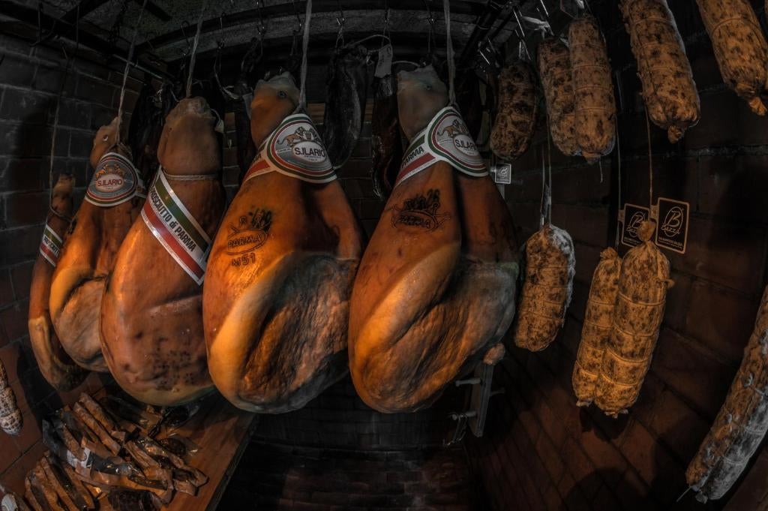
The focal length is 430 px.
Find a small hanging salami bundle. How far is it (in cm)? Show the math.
Position in the image: (634, 323)
Endpoints: (613, 416), (654, 223)
Apparent size = √((654 - 613)² + (416 - 223)²) = 197 px
Physical size ≈ 36.0 cm
Distance from the camera = focal length · physical size / apparent size = 430 · 36.0 / 197 = 78.6 cm
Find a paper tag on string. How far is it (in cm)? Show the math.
Position in the image: (672, 224)
Endpoints: (670, 199), (673, 251)
Apparent size = √((673 - 670)² + (251 - 199)²) = 52 px
Physical size ≈ 10.9 cm
Distance from the camera = focal length · physical size / apparent size = 430 · 10.9 / 52 = 90.1 cm
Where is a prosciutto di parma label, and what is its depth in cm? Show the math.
Position in the image: (177, 227)
Endpoints: (152, 184), (201, 283)
Apparent size = √((201 - 152)² + (283 - 184)²) = 110 px
Physical size ≈ 22.8 cm
Distance from the camera = focal length · physical size / apparent size = 430 · 22.8 / 110 = 89.1 cm
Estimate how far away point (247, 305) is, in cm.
71.1
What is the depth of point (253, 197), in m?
0.774
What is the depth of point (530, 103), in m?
0.969
